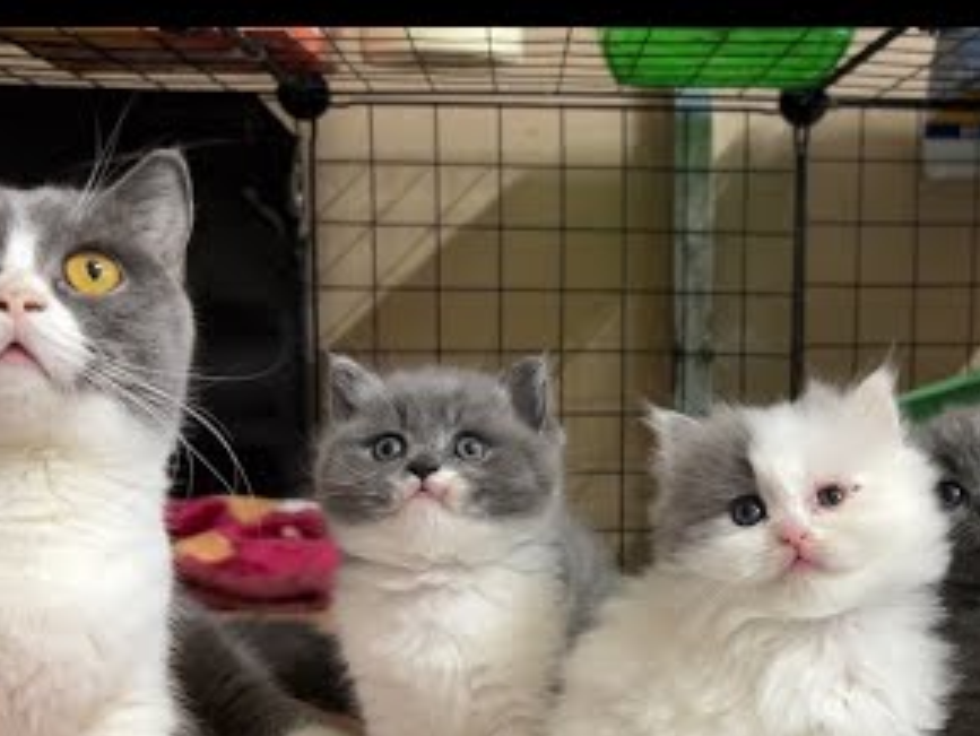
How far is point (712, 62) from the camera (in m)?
0.736
